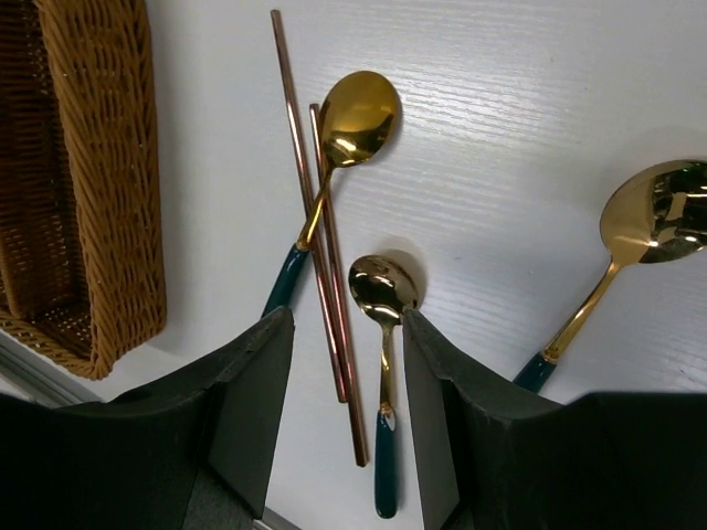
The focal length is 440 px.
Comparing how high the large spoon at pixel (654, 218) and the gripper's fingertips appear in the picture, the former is higher.
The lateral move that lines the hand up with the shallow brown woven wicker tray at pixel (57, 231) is 25.5 cm left.
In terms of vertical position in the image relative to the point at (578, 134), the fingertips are further down.
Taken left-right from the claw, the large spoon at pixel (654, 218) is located 11.7 cm right.
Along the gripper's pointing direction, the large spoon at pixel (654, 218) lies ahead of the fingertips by 3.8 cm.
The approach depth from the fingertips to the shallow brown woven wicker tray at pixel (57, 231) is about 17.2 cm.
